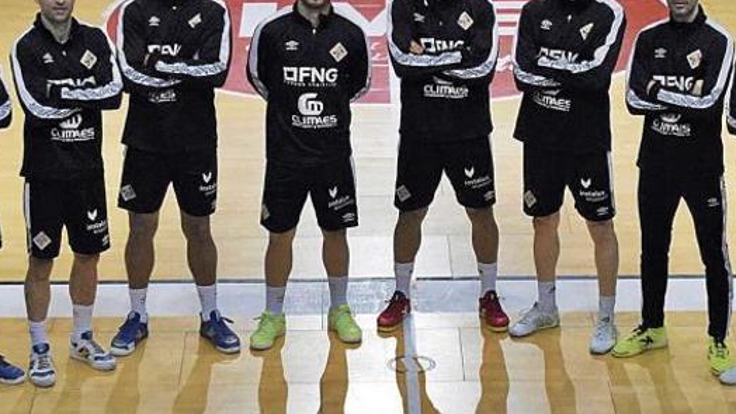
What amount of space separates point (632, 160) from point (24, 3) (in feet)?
15.7

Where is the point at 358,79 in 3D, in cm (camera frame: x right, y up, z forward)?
(-4, 60, 814)

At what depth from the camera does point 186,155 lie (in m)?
8.10

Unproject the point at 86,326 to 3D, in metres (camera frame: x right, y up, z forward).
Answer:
(-1.34, -0.57, 8.22)

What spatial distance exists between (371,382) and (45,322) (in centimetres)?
156

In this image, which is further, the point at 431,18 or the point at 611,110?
the point at 611,110

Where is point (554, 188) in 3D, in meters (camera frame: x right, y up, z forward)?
(0.88, 0.09, 8.24)

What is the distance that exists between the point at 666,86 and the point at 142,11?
243cm

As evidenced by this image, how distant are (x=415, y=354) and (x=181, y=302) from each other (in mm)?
1304

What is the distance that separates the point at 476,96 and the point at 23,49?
2.10 m

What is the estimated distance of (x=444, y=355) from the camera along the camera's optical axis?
8.25 metres

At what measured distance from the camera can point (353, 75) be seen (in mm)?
8105

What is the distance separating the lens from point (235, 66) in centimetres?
1174

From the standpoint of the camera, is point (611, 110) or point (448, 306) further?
point (611, 110)

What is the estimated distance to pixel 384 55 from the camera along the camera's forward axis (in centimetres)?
1190

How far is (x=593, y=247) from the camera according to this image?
9.34 meters

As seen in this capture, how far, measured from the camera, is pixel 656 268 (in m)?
8.15

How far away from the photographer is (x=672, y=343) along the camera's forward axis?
27.5ft

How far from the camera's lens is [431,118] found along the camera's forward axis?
817 centimetres

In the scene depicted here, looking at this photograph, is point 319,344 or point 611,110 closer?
point 319,344

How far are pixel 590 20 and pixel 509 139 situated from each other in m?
2.76
